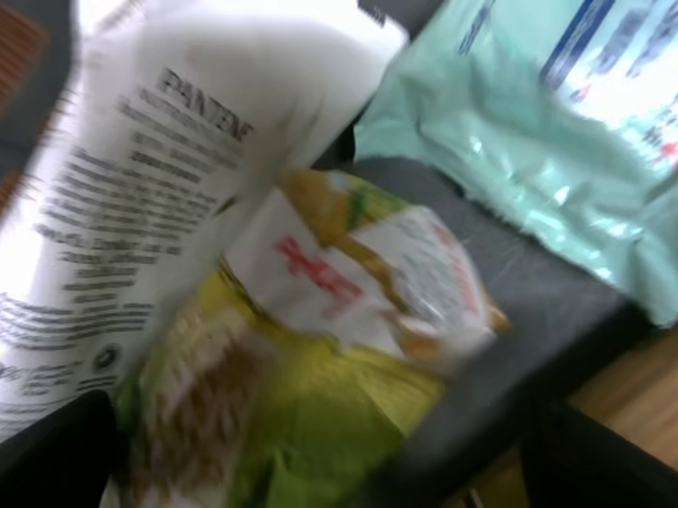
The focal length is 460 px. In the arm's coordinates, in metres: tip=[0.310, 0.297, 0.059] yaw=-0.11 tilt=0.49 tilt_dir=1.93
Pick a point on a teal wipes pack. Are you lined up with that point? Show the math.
Teal wipes pack: at (578, 105)
Spot straight below the gripper: (306, 417)
Error right in the image ≈ 0.053 m
Error up in the image ≈ 0.064 m
Image right, in the arm's axes = (cos(yaw), sin(yaw)) = (cos(-0.11), sin(-0.11)) = (0.994, -0.110)
Image up, in the arm's axes = (-sin(yaw), cos(yaw)) = (0.110, 0.994)
Move = error right × image right + error up × image up = 0.053 × (0.994, -0.110) + 0.064 × (0.110, 0.994) = (0.060, 0.058) m
New position = tip + move = (0.310, 0.297) + (0.060, 0.058) = (0.370, 0.355) m
Length of the move = √(0.060² + 0.058²) = 0.083 m
Lined up (within 0.02 m)? 0.083 ≥ 0.02, so no
